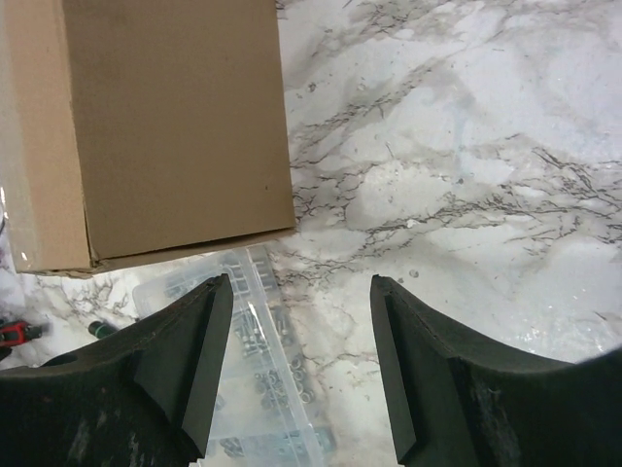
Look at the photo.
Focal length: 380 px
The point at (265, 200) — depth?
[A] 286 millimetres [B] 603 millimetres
[A]
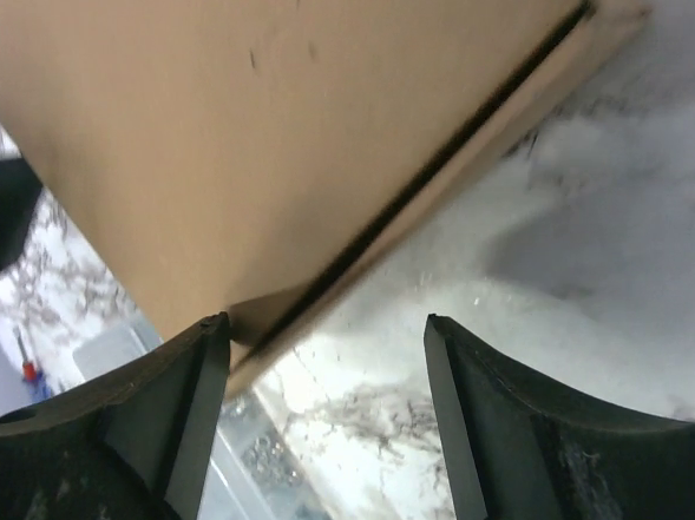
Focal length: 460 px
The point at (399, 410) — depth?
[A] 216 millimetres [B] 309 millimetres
[A]
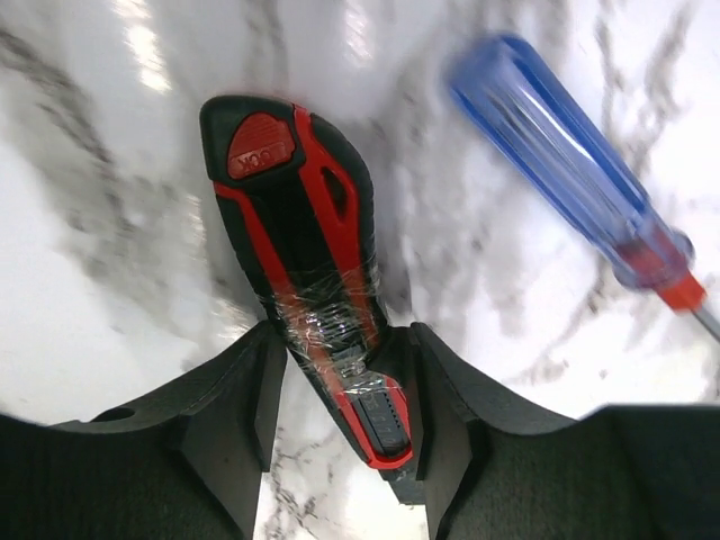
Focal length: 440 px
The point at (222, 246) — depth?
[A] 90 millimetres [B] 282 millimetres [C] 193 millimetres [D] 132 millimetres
[D]
